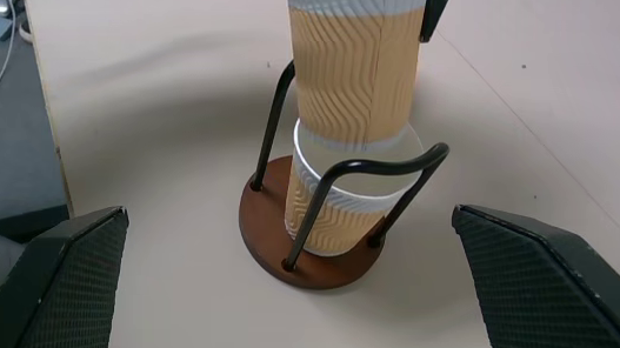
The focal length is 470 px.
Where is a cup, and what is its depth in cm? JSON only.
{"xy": [357, 5], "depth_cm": 17.2}
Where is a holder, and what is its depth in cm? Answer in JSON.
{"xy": [284, 258], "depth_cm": 30.5}
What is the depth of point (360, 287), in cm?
30.8
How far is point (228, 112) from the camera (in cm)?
38.4
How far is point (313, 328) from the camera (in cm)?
28.9
